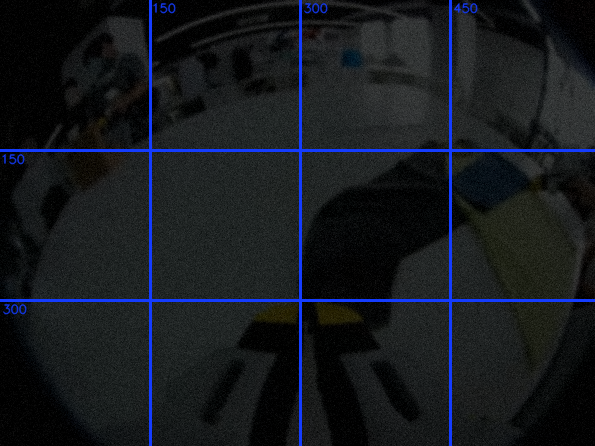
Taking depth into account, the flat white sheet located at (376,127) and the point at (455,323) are 41.5 cm apart.
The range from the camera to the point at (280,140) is 38.8 cm.
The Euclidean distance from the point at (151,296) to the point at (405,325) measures 27.6 cm.
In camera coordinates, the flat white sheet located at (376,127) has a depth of 40.1 cm.
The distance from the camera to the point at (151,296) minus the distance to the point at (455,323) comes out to 4.8 cm.
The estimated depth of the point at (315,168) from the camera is 30.0 cm.
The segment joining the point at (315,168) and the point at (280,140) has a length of 13.9 cm.
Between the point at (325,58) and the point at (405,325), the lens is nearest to the point at (405,325).
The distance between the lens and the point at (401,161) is 28.2 cm.
